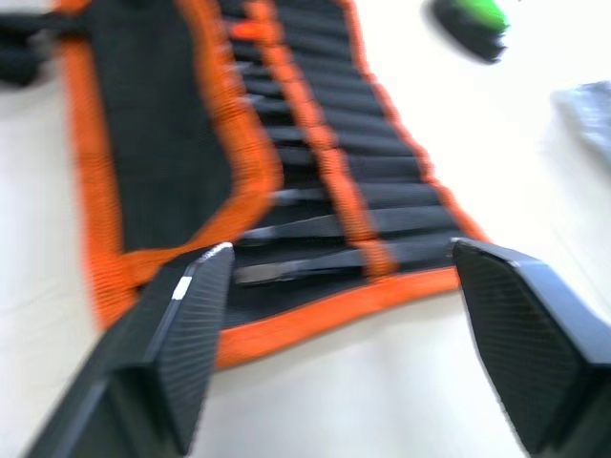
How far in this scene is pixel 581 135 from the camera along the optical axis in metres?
0.28

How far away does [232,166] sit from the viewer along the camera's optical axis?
5.48 inches

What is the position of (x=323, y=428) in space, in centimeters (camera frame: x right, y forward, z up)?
(0.5, 11.4, -6.0)

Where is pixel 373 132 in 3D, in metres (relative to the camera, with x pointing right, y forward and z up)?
(0.034, 0.192, 0.049)

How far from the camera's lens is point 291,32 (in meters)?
0.20

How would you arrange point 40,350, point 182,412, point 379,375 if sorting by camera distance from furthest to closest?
point 379,375, point 40,350, point 182,412

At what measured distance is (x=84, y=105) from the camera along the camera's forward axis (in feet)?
0.47

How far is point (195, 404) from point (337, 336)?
66 millimetres

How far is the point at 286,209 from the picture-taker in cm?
14.2

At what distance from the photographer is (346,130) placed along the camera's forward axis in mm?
182

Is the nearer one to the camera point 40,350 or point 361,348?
point 40,350

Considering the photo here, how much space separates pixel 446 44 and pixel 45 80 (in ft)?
0.96

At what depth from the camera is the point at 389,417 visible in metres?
0.12

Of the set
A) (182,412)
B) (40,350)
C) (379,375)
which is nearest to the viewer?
(182,412)

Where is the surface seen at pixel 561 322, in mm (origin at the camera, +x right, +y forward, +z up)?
(41, 60, -15)

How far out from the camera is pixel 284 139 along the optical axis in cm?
16.0

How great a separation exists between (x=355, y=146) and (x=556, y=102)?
0.23m

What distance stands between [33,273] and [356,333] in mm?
104

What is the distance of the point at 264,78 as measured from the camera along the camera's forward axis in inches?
6.97

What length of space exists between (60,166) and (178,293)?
100 millimetres

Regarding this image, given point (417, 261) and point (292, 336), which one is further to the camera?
point (417, 261)

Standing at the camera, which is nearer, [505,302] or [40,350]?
[505,302]

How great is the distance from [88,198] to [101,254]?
22mm
